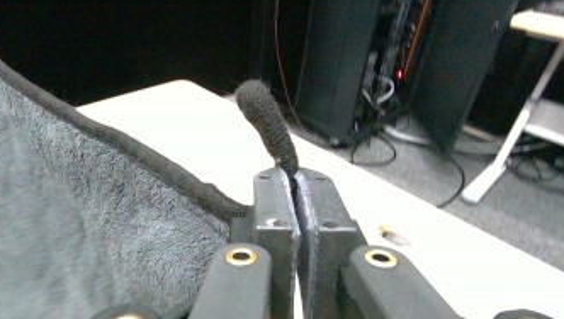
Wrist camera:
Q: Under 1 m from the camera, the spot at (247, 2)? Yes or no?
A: No.
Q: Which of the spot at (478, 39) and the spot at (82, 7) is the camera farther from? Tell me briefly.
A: The spot at (478, 39) is the more distant one.
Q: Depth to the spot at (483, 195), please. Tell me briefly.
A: That's 1.79 m.
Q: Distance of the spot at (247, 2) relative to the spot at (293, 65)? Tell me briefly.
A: Looks like 0.37 m.
